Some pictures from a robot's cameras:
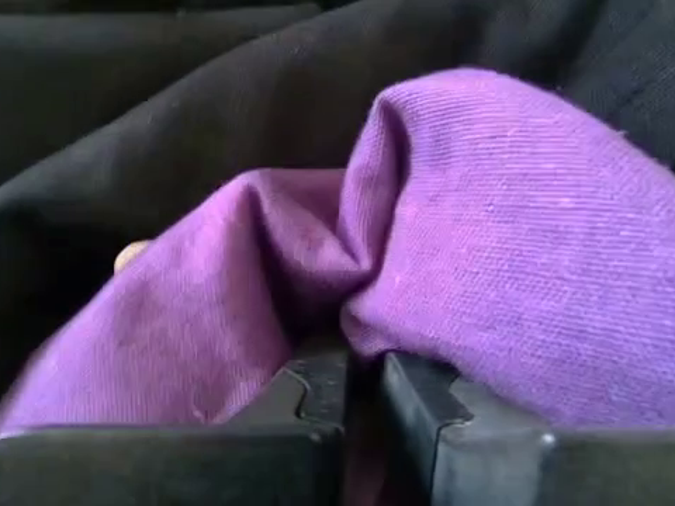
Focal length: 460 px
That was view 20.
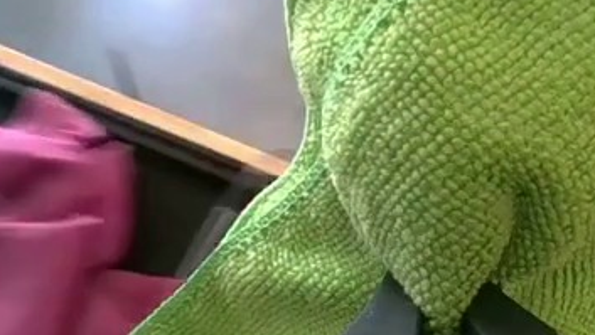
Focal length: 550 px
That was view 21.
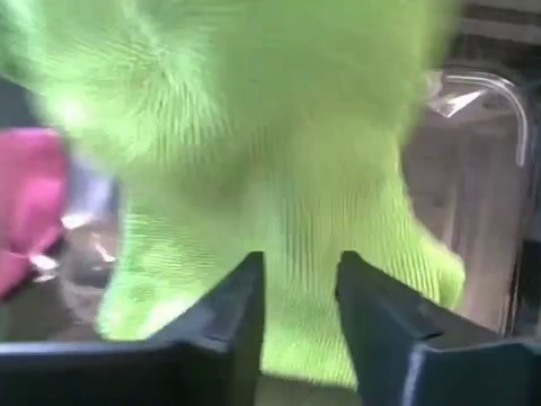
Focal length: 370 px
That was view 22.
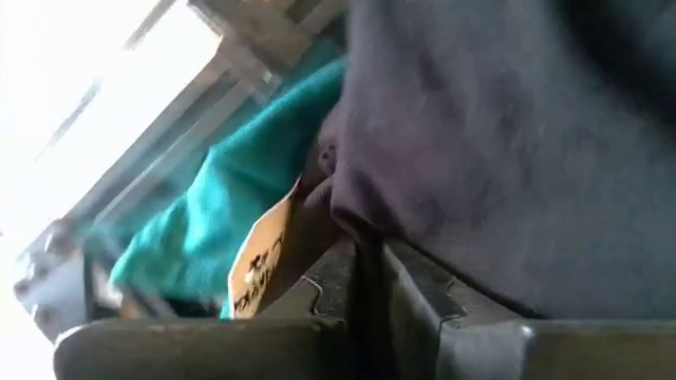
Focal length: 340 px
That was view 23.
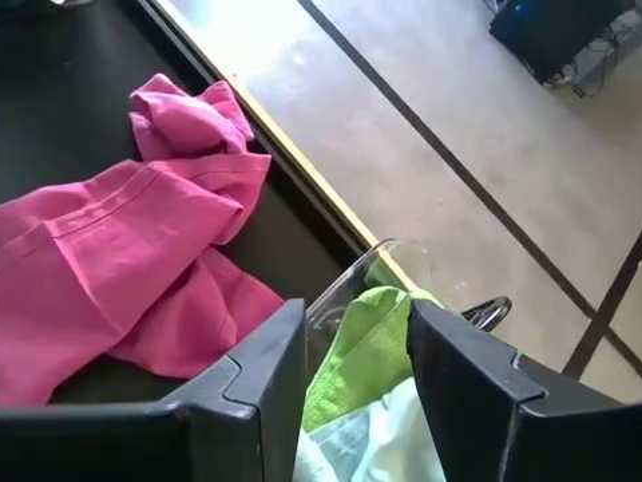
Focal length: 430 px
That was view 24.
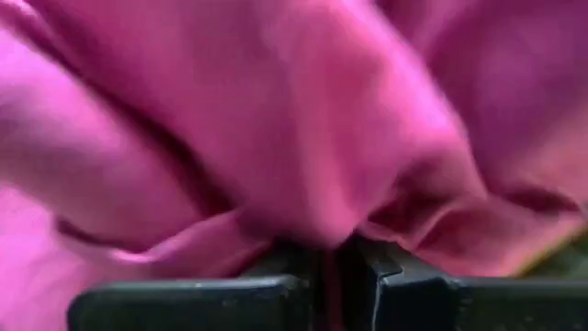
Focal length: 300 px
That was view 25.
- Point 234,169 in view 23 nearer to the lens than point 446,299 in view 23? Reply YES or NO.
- NO
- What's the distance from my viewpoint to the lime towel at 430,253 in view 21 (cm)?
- 8.8 centimeters
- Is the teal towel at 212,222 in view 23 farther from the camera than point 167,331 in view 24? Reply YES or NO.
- NO
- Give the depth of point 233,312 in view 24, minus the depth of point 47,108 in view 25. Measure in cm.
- 27.1 centimeters
